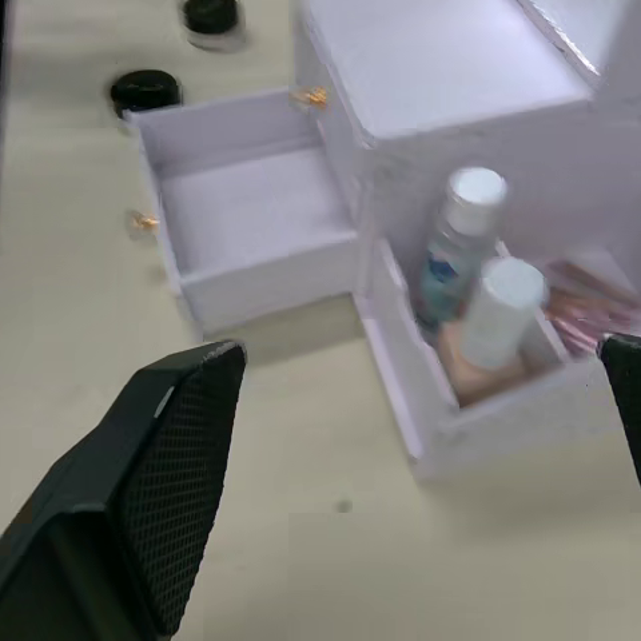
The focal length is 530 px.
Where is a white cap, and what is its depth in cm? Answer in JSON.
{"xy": [512, 293], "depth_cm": 18.6}
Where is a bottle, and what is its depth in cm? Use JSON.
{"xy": [461, 246], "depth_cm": 23.0}
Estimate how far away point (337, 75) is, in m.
0.254
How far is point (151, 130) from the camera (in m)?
0.321
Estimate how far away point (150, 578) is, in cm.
6.2
